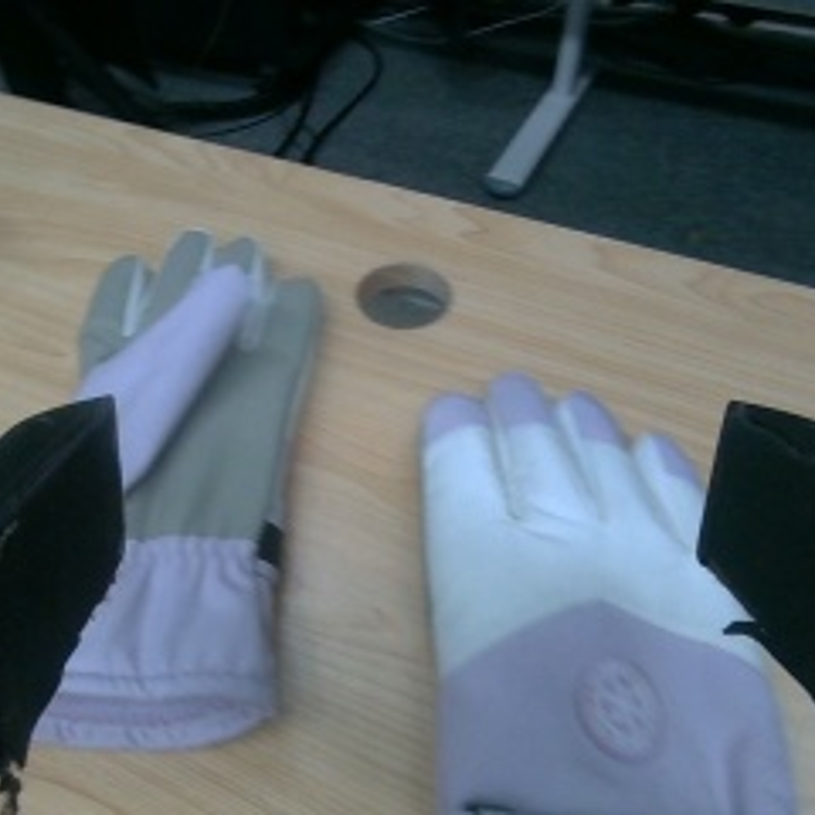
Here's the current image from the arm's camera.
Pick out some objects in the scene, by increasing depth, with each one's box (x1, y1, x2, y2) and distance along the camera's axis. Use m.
1. white and purple glove: [421, 374, 795, 815]; 0.224 m
2. gray and purple glove: [34, 231, 323, 750]; 0.301 m

